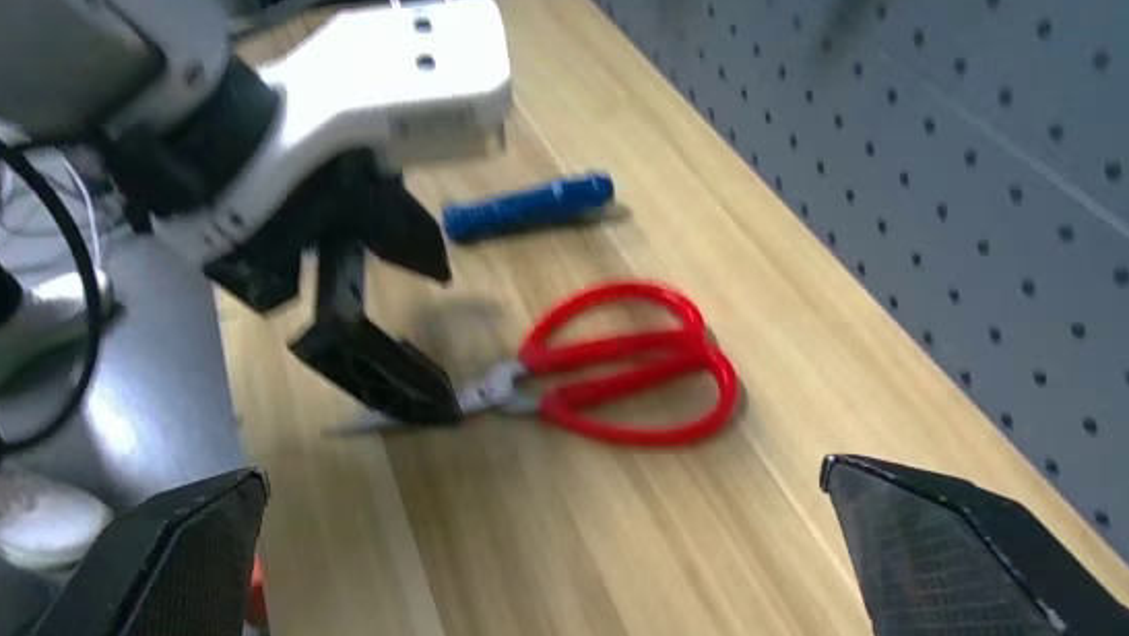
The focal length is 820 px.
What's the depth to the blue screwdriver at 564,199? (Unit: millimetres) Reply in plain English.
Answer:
Relative to the camera, the blue screwdriver at 564,199 sits at a depth of 396 millimetres.
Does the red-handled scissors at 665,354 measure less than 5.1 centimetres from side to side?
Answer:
nope
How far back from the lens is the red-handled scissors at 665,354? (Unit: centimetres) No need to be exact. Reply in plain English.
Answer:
The red-handled scissors at 665,354 is at a depth of 34 centimetres.
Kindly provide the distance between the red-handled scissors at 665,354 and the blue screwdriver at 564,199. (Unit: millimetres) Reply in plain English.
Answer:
In the real scene, the red-handled scissors at 665,354 and the blue screwdriver at 564,199 are separated by 102 millimetres, point to point.
